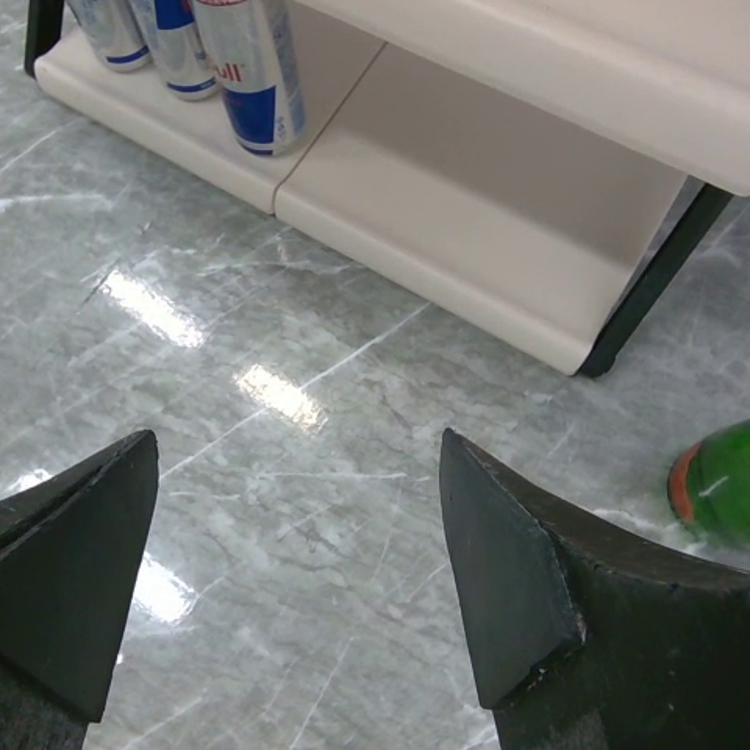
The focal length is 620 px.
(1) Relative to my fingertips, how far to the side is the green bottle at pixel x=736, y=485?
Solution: Just about 0.209 m right.
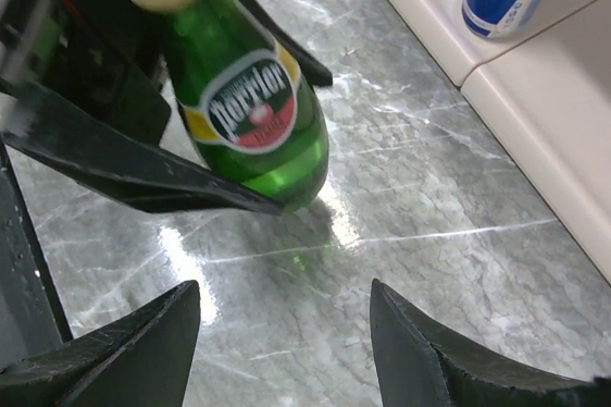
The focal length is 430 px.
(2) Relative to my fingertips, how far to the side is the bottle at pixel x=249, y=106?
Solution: Just about 0.014 m left.
